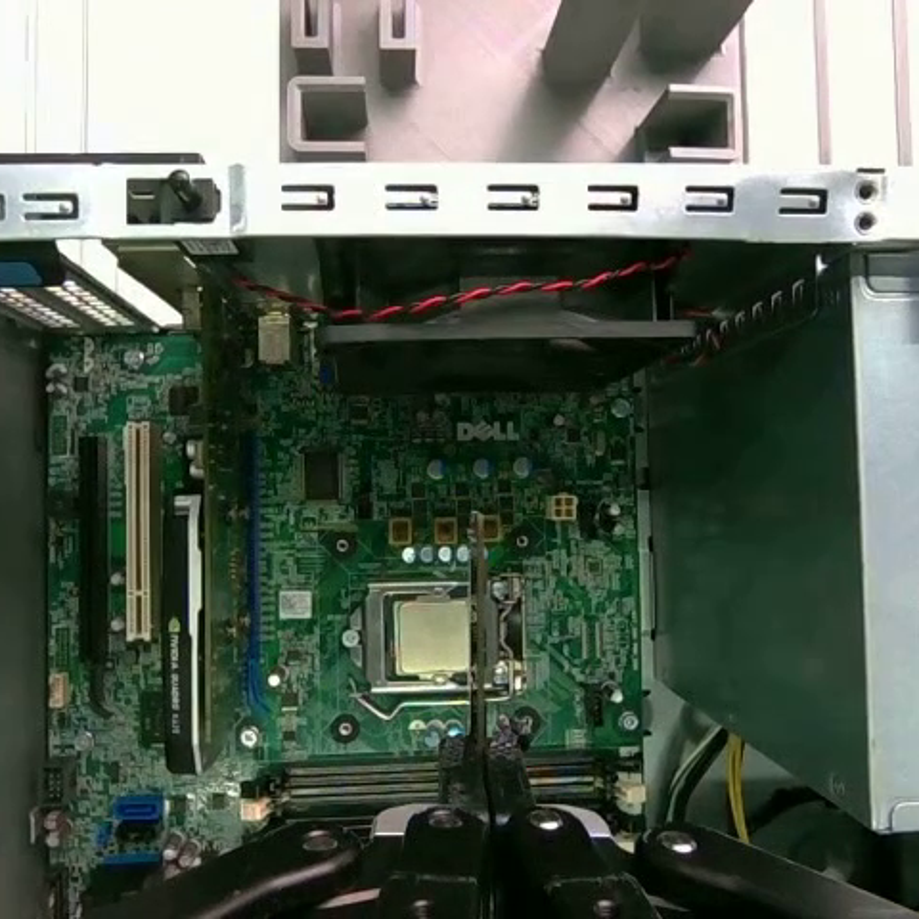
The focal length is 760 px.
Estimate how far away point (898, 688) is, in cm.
18.0
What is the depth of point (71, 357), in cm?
30.9
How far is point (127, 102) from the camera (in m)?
0.33
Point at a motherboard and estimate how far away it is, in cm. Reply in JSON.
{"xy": [267, 531], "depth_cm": 31.2}
